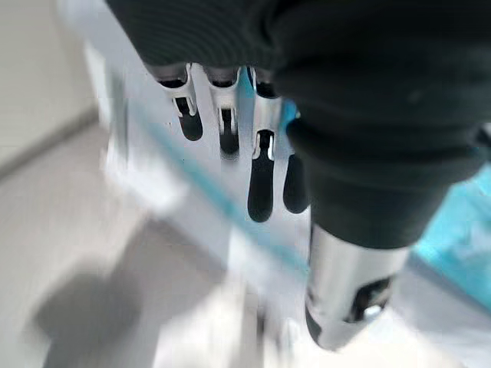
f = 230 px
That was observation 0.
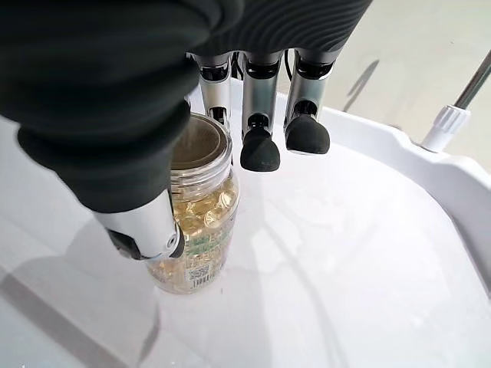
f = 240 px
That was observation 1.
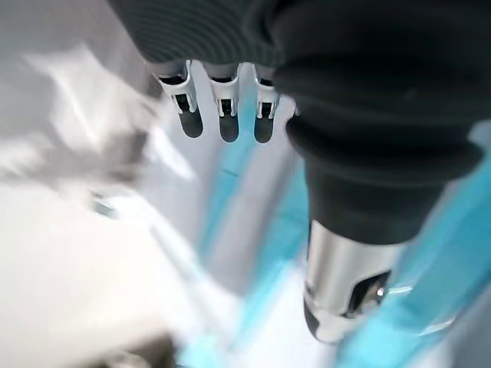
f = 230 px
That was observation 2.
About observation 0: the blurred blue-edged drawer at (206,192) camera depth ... 31.2cm
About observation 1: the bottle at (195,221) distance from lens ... 9.9cm
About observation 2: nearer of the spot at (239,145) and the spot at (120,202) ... the spot at (239,145)
